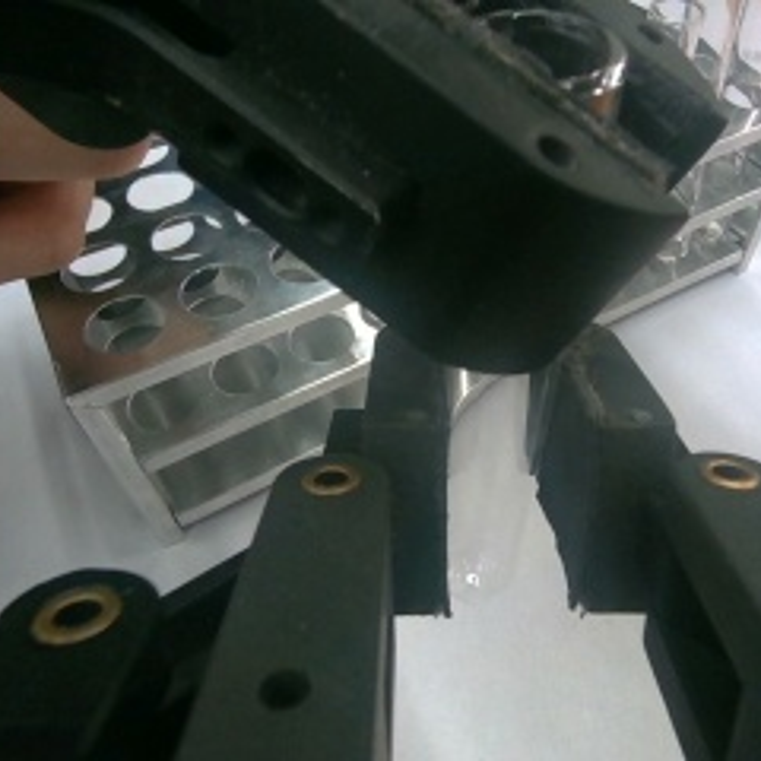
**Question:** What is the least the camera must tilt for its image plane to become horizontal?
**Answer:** 40 degrees

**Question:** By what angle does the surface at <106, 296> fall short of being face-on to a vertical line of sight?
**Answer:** 3 degrees

